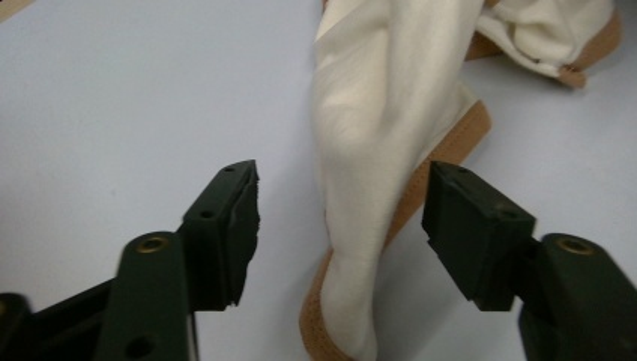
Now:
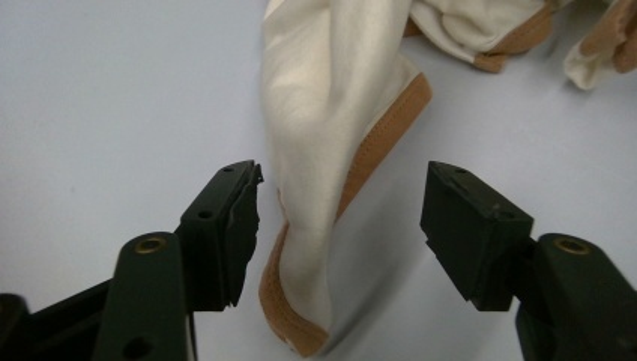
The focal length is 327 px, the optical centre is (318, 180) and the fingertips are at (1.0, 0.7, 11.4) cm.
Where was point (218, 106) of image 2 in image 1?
[264, 118]
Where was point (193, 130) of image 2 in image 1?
[237, 141]
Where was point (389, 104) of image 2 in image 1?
[446, 131]
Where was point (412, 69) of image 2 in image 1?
[469, 96]
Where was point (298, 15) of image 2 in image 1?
[352, 36]
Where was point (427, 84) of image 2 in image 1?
[486, 113]
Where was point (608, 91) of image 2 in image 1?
out of view
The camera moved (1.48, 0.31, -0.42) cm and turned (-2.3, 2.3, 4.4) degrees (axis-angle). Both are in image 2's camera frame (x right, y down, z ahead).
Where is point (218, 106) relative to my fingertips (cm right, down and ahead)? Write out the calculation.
Match in image 1: (264, 118)
Lens distortion: small
With the camera's turn undone = (264, 118) rotated by (2.3, -2.3, -4.4) degrees = (245, 109)
Shift in x = 245 − 218 = 27 px
Pixels from centre = 245 − 318 = -73 px
Depth = (focal length × move right − pixels from centre × move ahead) / shift = (327 × 1.48 − (-73) × (-0.42)) / 27 = (483.96 − 30.66) / 27 = 453.3 / 27 = 16.8 cm
Right of the camera = (x − centre x) × depth / focal length = (218 − 318) × 16.8 / 327 = -5.1 cm
Down from the camera = (y − centre y) × depth / focal length = (106 − 180) × 16.8 / 327 = -3.8 cm
Offset = (right, down, depth) − fingertips = (-5.1, -3.8, 16.8) − (1.0, 0.7, 11.4) = (-6.1, -4.5, 5.4) cm
Would closing now pinch that exact spot? no
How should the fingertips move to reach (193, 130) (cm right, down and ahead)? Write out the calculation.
Match in image 1: (237, 141)
Lens distortion: small
With the camera's turn undone = (237, 141) rotated by (2.3, -2.3, -4.4) degrees = (219, 134)
Shift in x = 219 − 193 = 26 px
Pixels from centre = 219 − 318 = -99 px
Depth = (focal length × move right − pixels from centre × move ahead) / shift = (327 × 1.48 − (-99) × (-0.42)) / 26 = (483.96 − 41.58) / 26 = 442.38 / 26 = 17.0 cm
Right of the camera = (x − centre x) × depth / focal length = (193 − 318) × 17.0 / 327 = -6.5 cm
Down from the camera = (y − centre y) × depth / focal length = (130 − 180) × 17.0 / 327 = -2.6 cm
Offset = (right, down, depth) − fingertips = (-6.5, -2.6, 17.0) − (1.0, 0.7, 11.4) = (-7.5, -3.3, 5.6) cm
Would closing now pinch that exact spot? no
